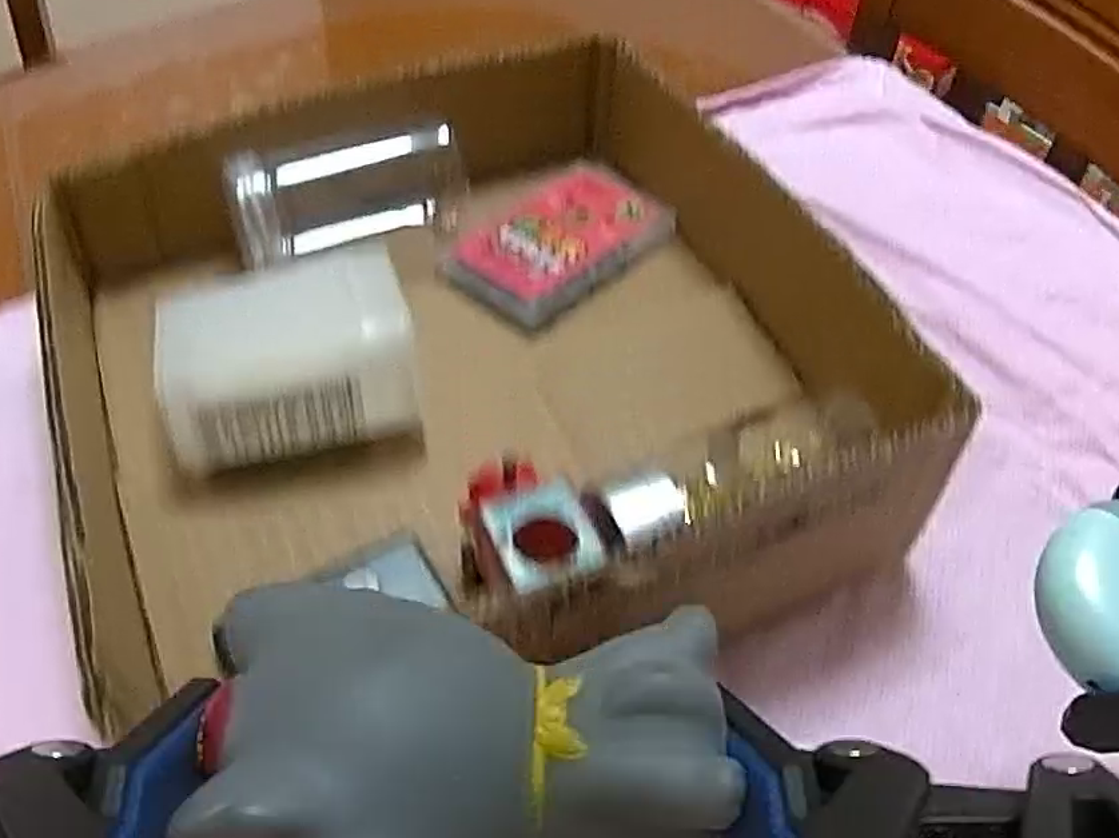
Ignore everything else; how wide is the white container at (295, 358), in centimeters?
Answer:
roughly 8.2 centimeters
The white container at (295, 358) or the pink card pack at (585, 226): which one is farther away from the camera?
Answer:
the pink card pack
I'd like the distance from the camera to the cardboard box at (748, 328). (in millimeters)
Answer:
roughly 366 millimeters
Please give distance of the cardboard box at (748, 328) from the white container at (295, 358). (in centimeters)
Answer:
roughly 17.3 centimeters
